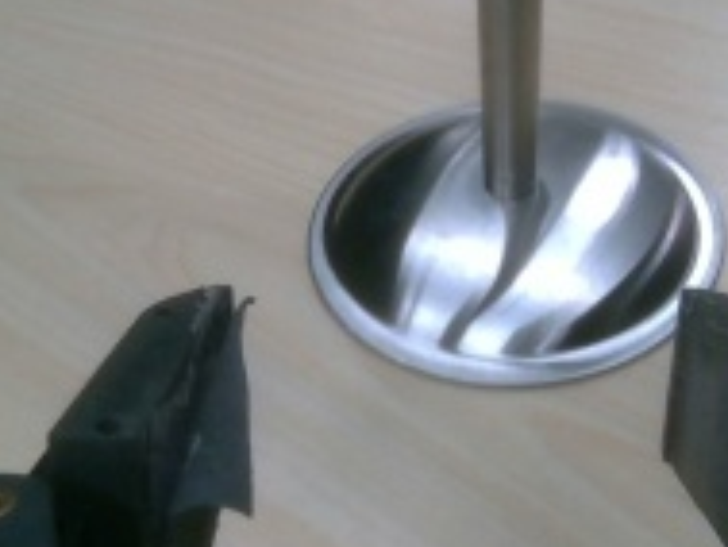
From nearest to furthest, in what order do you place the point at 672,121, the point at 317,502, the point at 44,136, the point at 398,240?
the point at 317,502
the point at 398,240
the point at 672,121
the point at 44,136

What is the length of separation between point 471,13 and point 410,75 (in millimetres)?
56

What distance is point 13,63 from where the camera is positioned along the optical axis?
17.29 inches

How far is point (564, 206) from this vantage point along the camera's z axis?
302 mm

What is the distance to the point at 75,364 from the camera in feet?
0.962

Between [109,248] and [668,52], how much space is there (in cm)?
25.3

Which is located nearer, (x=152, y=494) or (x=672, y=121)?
(x=152, y=494)

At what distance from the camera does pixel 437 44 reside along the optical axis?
0.399 m

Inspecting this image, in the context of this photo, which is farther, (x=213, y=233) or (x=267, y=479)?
(x=213, y=233)

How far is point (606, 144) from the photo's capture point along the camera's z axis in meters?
0.322

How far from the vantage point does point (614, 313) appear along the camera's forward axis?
270mm

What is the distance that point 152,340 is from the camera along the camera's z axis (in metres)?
0.086

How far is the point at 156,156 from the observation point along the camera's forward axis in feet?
1.209

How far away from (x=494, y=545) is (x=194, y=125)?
236mm

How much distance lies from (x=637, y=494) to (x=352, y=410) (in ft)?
0.290

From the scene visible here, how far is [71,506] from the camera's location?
69 mm

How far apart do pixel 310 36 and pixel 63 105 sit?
124 millimetres

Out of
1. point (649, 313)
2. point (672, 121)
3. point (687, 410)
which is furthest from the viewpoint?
point (672, 121)

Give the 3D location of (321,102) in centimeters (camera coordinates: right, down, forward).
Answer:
(-1.9, -7.7, 37.9)

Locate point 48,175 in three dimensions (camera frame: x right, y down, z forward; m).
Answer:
(-0.138, -0.043, 0.369)

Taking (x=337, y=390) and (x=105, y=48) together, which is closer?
(x=337, y=390)

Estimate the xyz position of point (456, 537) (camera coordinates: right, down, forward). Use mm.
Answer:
(26, 73, 230)

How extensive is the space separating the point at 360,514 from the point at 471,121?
0.171m
